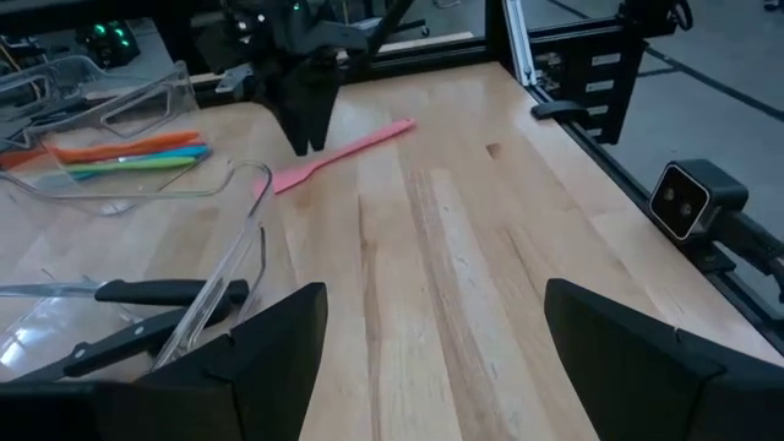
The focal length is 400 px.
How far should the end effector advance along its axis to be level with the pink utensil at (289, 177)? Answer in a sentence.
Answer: The forward offset of the pink utensil at (289, 177) from the gripper's fingertips along the approach axis is 12.4 inches.
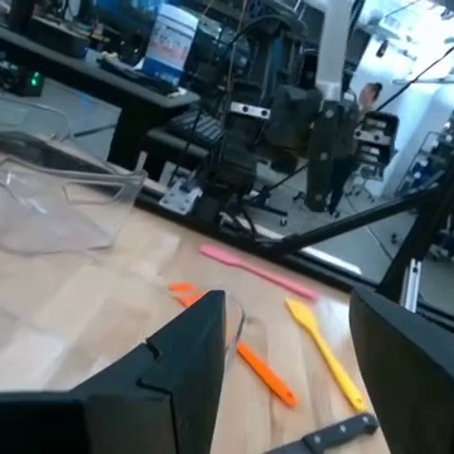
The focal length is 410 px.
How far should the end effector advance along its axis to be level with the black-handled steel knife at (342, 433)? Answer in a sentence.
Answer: The forward offset of the black-handled steel knife at (342, 433) from the gripper's fingertips along the approach axis is 7.6 inches.
